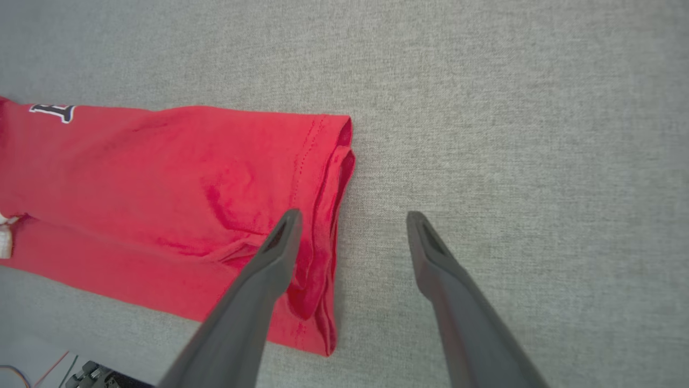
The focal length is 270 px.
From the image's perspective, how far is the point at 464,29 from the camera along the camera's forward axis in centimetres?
13.3

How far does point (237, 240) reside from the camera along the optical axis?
15.4cm

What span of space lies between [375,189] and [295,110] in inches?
2.61

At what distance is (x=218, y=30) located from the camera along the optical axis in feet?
0.578

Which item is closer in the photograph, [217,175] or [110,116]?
[217,175]

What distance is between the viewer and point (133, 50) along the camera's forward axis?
0.199 metres

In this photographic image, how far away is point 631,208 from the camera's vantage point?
0.350 ft

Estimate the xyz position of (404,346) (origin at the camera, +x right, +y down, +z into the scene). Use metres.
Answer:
(0.031, 0.077, 0.131)

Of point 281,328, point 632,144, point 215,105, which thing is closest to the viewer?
point 632,144

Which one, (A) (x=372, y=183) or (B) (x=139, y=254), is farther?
(B) (x=139, y=254)

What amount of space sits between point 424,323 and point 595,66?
143 mm

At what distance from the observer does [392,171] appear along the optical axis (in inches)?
5.32

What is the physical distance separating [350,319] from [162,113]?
17.3 cm

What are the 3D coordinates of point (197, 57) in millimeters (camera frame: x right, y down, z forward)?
(-99, -92, 178)

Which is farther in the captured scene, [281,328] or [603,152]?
[281,328]

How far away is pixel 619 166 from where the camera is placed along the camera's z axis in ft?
0.355

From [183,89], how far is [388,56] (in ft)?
0.452

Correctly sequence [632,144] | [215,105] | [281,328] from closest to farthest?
[632,144] < [281,328] < [215,105]

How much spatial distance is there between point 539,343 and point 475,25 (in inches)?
6.06

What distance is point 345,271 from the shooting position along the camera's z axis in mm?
140

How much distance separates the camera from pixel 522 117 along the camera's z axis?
0.397 feet

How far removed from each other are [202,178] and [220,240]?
39 millimetres

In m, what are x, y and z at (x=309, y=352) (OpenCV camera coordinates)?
(-0.019, 0.089, 0.146)
